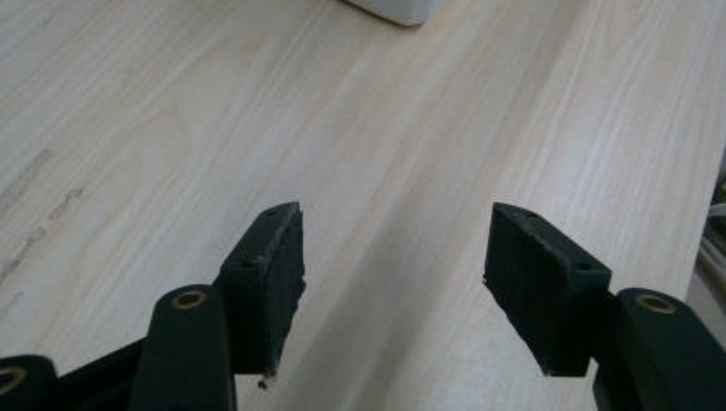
In camera coordinates, pixel (55, 76) has a depth of 18.7 cm.
Of pixel (300, 45) and pixel (617, 244), the camera is closer to pixel (617, 244).
The camera is separated from pixel (267, 131) by 18.1 cm.
